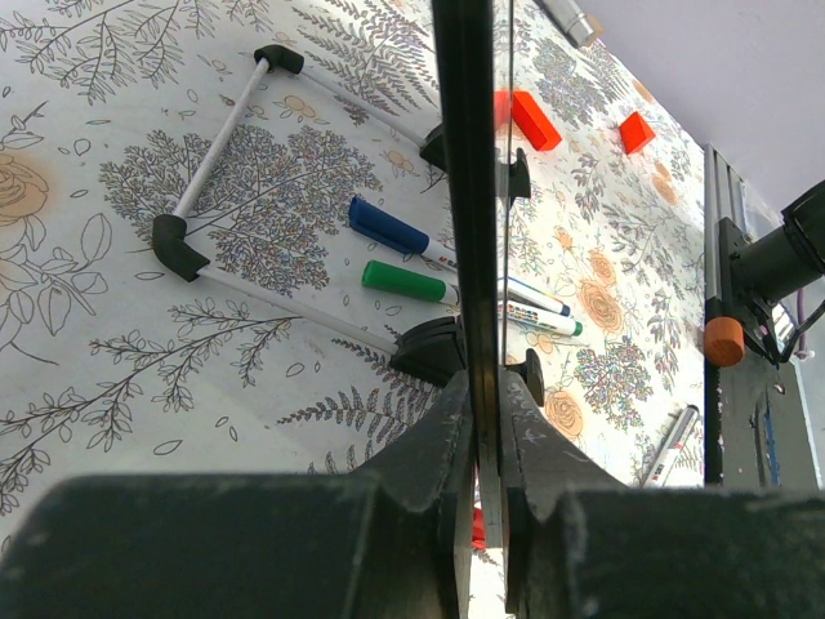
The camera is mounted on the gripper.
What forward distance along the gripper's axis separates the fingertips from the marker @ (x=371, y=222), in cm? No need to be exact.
12 cm
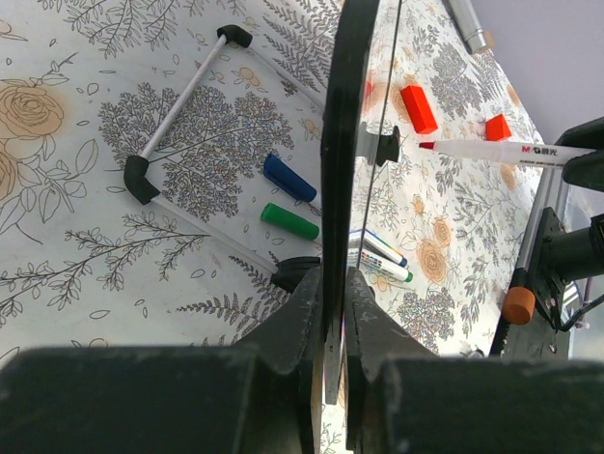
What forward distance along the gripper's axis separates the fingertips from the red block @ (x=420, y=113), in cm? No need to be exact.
29 cm
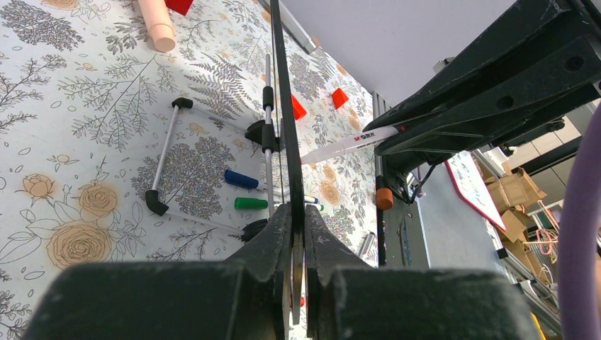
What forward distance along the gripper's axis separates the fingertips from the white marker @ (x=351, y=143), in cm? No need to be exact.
6 cm
